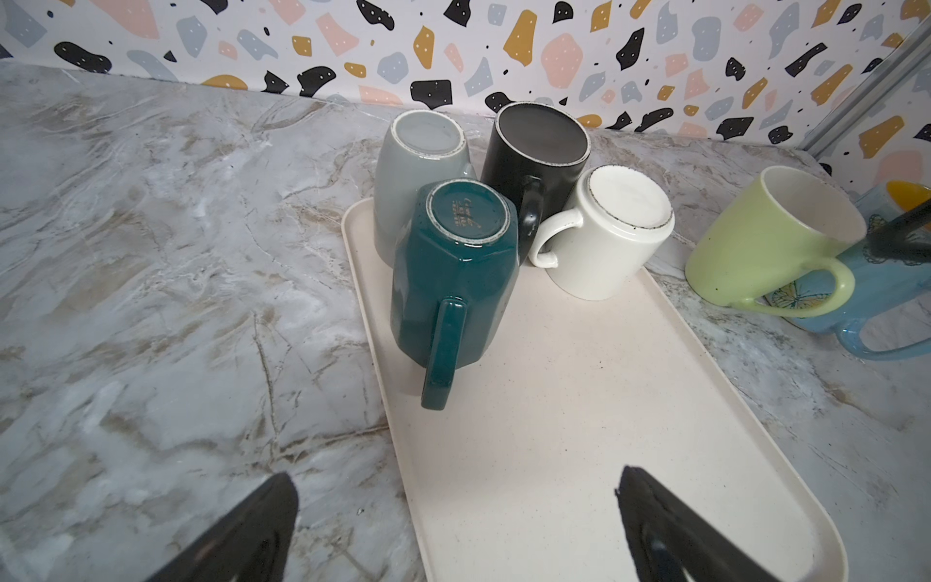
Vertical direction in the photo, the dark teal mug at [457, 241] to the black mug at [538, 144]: up.
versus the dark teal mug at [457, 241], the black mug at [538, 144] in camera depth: farther
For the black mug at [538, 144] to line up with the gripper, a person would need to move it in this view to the left.
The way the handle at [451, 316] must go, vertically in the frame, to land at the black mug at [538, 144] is up.
